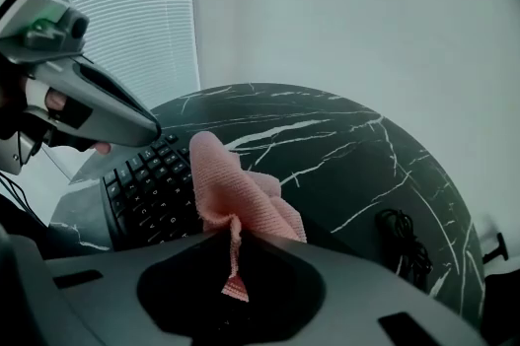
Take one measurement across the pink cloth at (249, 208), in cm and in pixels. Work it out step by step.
Real span ≈ 6.7 cm
Opposite edges: (203, 223), (281, 199)
Span in the image = √((281 - 203)² + (223 - 199)²) = 82 px
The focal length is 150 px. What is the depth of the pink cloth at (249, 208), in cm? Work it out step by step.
Distance = focal length × real span / span in the image = 150 × 6.7 / 82 = 12.3 cm
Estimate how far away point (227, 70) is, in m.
1.03
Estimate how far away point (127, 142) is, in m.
0.10
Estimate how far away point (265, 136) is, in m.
0.24
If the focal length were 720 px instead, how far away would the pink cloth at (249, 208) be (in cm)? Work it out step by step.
Distance = focal length × real span / span in the image = 720 × 6.7 / 82 = 58.8 cm
